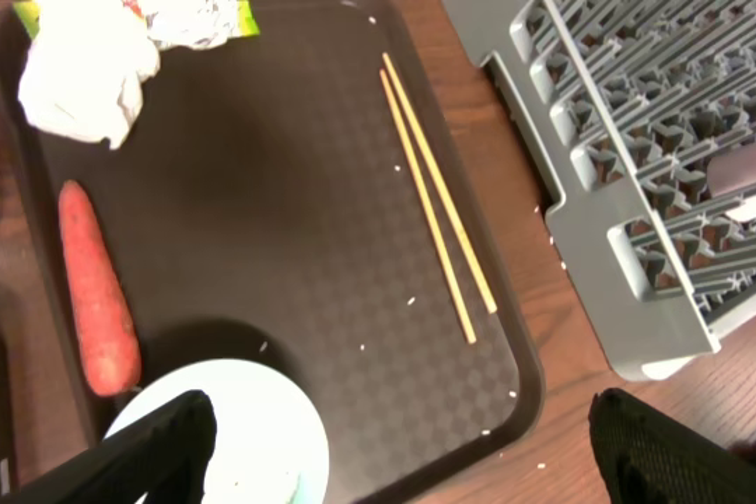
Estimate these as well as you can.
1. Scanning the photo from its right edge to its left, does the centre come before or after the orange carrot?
Before
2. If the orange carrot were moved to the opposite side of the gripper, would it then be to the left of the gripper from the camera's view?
No
